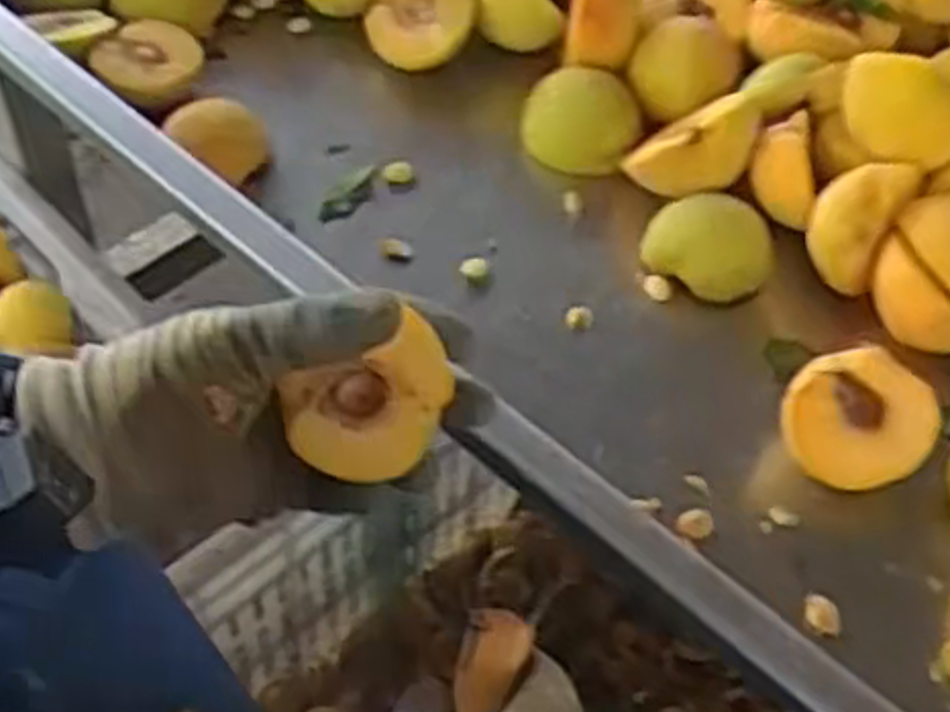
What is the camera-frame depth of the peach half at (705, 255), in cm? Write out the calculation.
Opposite edges: (639, 248), (773, 248)
Actual size across the line of sight ≈ 6.9 cm
Size in the image = 773 - 639 = 134 px
Focal length ≈ 1260 px
Depth = focal length × actual size / size in the image = 1260 × 6.9 / 134 = 64.9 cm
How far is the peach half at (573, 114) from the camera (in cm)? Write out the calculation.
Opposite edges: (519, 125), (643, 125)
Actual size across the line of sight ≈ 7.1 cm
Size in the image = 643 - 519 = 124 px
Depth = focal length × actual size / size in the image = 1260 × 7.1 / 124 = 72.1 cm
